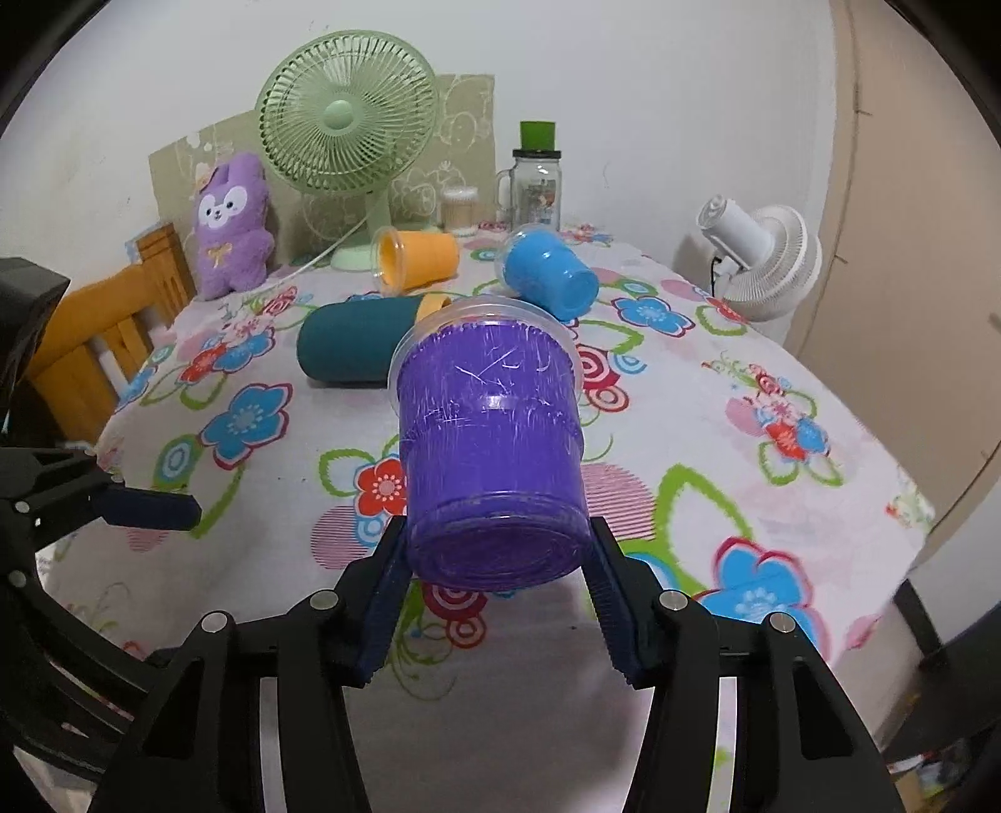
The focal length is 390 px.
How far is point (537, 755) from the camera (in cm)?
10.6
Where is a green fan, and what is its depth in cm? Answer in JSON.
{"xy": [348, 126], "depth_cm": 29.4}
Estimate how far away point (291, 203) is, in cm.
48.9
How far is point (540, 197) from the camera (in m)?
0.483
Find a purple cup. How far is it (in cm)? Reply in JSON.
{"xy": [493, 438], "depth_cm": 10.1}
